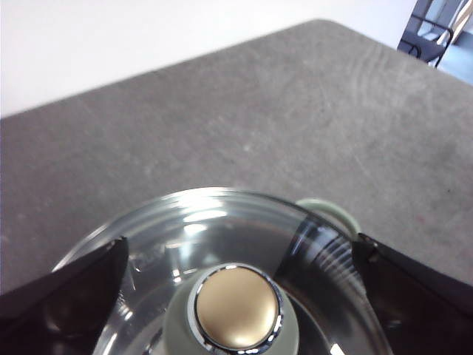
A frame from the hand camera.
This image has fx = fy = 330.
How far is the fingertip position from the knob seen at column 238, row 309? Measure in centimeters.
Approximately 5 centimeters.
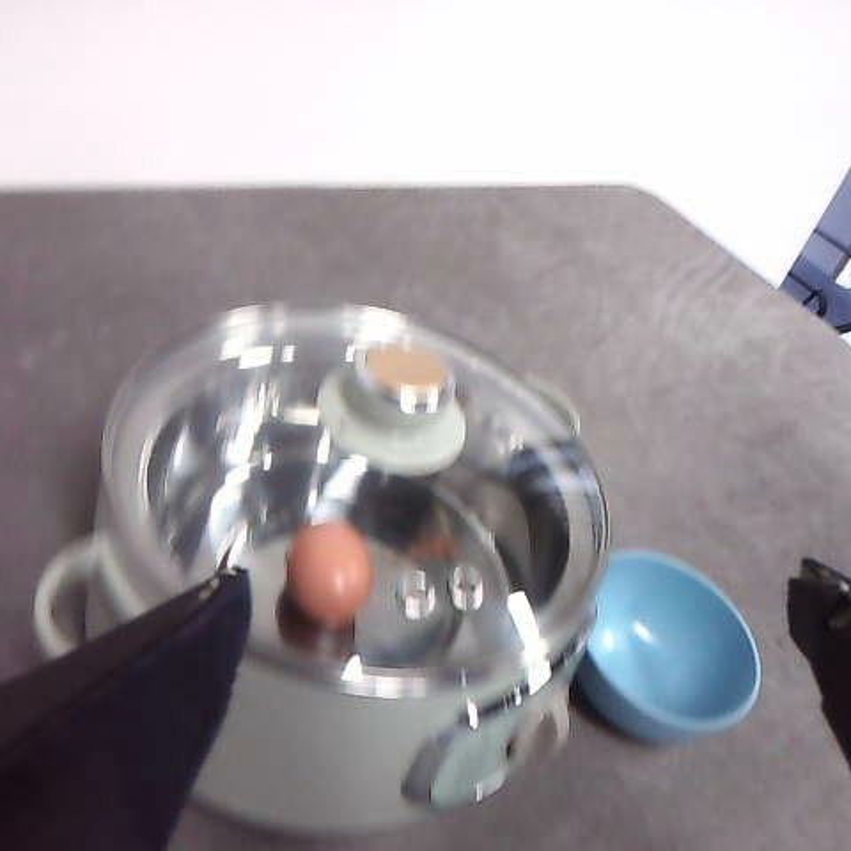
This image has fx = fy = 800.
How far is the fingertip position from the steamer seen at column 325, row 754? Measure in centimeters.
Approximately 23 centimeters.
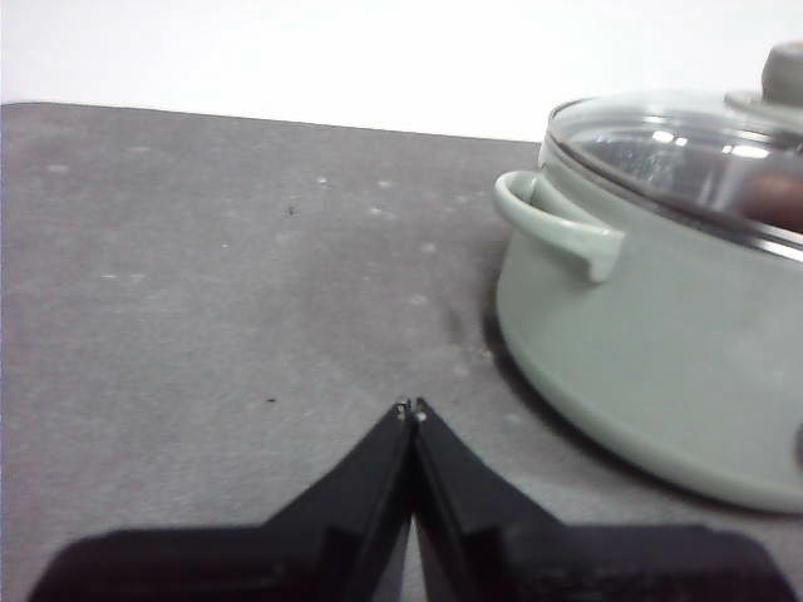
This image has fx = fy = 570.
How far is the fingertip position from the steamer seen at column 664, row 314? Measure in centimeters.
Approximately 15 centimeters.
